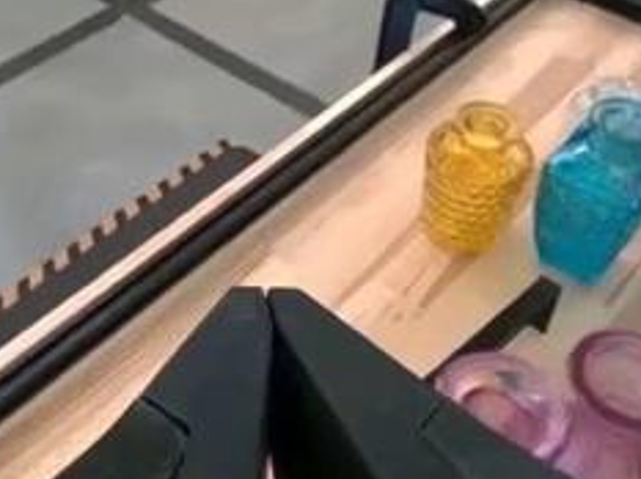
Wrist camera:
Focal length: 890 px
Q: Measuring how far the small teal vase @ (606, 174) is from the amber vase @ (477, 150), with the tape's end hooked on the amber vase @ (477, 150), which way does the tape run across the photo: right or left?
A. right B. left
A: A
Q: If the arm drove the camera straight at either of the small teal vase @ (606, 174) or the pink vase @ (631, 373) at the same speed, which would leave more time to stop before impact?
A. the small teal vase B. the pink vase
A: A
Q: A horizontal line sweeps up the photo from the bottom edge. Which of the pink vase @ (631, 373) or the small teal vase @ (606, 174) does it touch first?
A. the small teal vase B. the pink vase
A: B
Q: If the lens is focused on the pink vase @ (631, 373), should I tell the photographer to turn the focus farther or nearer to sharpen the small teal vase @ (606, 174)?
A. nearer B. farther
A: B
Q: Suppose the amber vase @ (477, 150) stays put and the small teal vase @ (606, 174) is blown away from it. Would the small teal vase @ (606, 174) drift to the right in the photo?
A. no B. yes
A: B
